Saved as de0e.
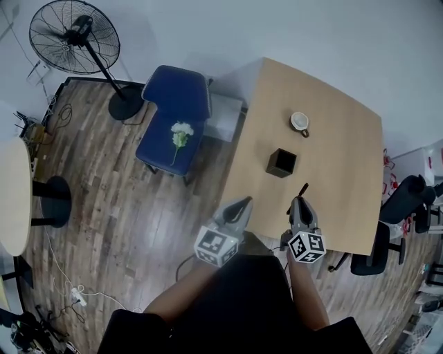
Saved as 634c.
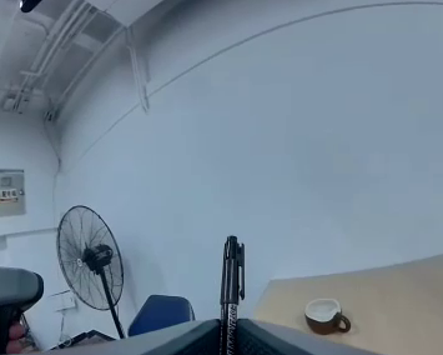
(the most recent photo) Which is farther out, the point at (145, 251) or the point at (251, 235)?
The point at (145, 251).
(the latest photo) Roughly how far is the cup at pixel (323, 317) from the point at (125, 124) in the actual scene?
180.3 cm.
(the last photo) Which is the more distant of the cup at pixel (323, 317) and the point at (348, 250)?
The point at (348, 250).
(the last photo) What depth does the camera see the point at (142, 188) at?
134.8 cm.
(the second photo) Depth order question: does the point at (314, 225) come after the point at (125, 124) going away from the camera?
No.
